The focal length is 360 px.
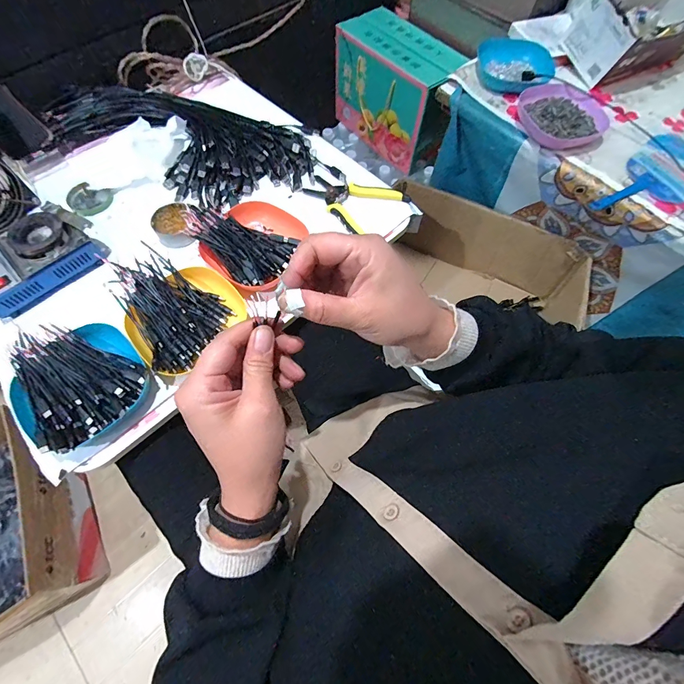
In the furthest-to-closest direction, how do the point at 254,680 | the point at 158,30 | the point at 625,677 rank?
the point at 158,30, the point at 254,680, the point at 625,677

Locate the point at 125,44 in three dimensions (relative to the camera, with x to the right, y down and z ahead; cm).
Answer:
(-38.3, -52.4, 62.9)

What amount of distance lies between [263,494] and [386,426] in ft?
0.442

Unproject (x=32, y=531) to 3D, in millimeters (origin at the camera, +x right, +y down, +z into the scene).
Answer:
(-551, 338, 635)

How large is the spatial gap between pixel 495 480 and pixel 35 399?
0.481 metres

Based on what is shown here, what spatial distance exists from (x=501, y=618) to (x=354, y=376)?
0.349 metres

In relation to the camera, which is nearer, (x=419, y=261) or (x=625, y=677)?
(x=625, y=677)

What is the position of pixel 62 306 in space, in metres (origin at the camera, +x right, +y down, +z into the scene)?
(-0.354, -0.045, 0.452)

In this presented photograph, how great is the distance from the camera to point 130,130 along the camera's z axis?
602mm

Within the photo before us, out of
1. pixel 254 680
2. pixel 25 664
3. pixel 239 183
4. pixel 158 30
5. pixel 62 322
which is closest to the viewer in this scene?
pixel 254 680

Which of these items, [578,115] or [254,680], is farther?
[578,115]

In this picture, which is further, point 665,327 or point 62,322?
point 665,327

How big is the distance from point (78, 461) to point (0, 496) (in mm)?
579

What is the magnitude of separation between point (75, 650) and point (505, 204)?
4.207 feet

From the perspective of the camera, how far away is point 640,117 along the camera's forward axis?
0.637 metres

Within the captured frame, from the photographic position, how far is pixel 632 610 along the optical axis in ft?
0.452

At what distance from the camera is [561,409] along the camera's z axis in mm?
257

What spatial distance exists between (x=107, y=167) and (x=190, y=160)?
0.442 ft

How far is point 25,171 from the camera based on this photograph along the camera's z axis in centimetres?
58.1

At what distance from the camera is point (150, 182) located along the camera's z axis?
0.587m

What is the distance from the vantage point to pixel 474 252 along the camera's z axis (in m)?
0.835

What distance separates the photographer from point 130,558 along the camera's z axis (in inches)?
32.33

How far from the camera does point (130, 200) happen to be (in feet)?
1.894
